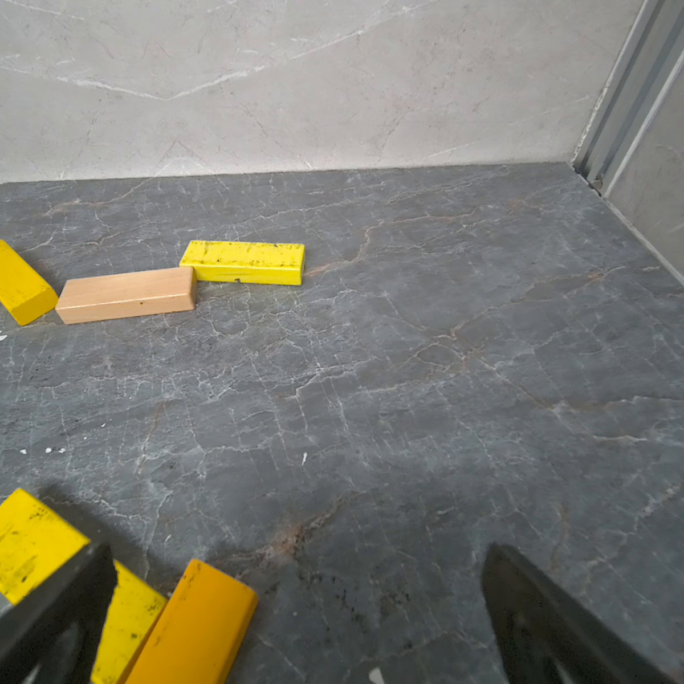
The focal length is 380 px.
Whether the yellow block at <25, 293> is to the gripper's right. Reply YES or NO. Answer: NO
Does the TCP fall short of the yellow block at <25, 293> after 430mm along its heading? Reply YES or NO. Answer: NO
